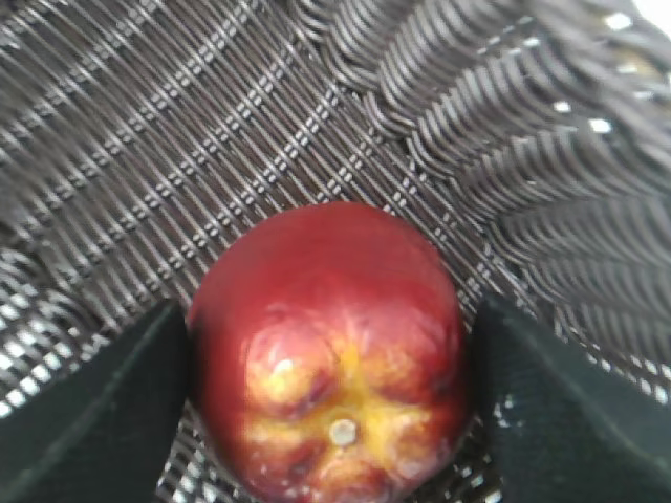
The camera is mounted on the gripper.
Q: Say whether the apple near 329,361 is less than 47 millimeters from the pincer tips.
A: yes
